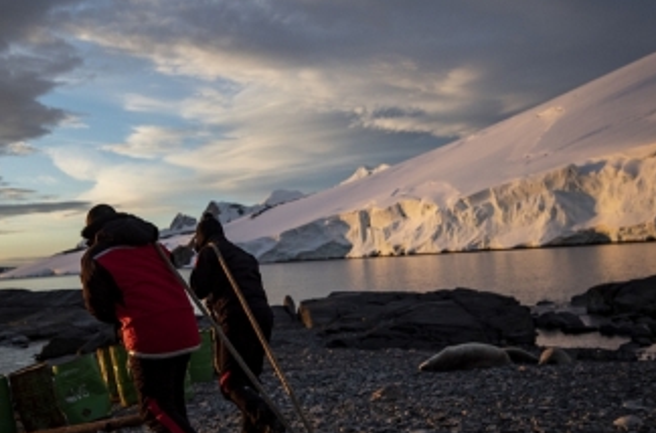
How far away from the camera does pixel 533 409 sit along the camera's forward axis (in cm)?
842

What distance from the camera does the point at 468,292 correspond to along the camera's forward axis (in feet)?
105

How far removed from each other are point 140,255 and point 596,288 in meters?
36.9

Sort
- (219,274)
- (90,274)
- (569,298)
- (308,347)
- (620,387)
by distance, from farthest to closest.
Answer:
(569,298)
(308,347)
(620,387)
(219,274)
(90,274)

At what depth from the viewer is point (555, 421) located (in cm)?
760

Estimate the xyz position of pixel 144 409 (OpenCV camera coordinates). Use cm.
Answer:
(-173, 182, 541)

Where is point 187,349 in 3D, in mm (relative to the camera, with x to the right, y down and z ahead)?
(-1324, 1247, 5493)

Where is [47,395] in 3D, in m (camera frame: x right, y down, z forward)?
(-5.04, 3.21, 10.13)

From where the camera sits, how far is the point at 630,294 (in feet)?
116

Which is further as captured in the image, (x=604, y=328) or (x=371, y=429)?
(x=604, y=328)

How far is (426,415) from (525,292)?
40888mm

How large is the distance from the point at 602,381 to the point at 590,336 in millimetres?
18677

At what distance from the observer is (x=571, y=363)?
628 inches

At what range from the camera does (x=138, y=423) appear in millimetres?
9380

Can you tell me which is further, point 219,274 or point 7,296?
point 7,296

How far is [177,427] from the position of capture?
17.5 feet

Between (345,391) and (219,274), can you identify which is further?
(345,391)

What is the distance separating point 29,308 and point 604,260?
199 ft

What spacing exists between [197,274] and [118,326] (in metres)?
1.41

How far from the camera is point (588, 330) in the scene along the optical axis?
2954cm

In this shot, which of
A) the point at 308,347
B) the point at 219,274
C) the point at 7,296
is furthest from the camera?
the point at 7,296

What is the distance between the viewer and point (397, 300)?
109ft

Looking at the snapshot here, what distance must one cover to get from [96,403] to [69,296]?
54256 mm
